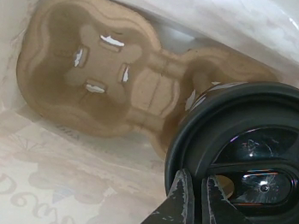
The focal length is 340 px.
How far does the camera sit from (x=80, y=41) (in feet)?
1.02

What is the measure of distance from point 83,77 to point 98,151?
0.236 feet

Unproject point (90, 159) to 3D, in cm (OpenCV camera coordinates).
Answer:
(-4.6, 3.8, 27.5)

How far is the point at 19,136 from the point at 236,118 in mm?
178

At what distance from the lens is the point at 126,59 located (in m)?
0.32

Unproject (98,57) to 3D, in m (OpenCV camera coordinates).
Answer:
(-0.045, -0.049, 0.317)

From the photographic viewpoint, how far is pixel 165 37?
0.31m

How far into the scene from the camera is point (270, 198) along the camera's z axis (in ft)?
0.47

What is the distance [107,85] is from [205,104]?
18.7cm

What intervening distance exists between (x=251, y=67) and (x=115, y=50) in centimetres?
12.1

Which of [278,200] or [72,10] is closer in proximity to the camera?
[278,200]

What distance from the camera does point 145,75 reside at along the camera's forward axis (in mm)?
292

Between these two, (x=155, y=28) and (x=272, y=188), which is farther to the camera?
(x=155, y=28)

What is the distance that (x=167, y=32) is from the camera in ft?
1.00

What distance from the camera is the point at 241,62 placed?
0.27 metres

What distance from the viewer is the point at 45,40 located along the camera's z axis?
28.0cm

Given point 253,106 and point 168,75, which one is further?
point 168,75
